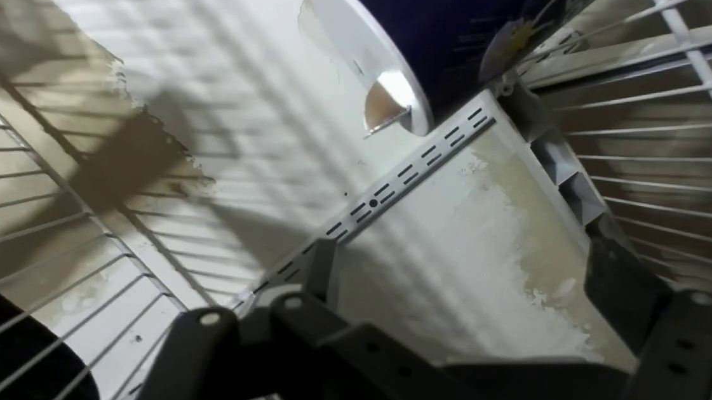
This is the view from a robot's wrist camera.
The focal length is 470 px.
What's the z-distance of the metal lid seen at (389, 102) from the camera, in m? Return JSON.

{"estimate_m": 0.205}

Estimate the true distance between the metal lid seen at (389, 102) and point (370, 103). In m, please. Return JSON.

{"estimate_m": 0.009}

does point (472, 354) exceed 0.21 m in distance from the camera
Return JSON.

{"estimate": true}

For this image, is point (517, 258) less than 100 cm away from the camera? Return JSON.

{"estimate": true}

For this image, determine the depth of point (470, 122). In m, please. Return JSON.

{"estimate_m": 0.491}

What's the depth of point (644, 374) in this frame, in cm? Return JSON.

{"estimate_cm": 7.9}

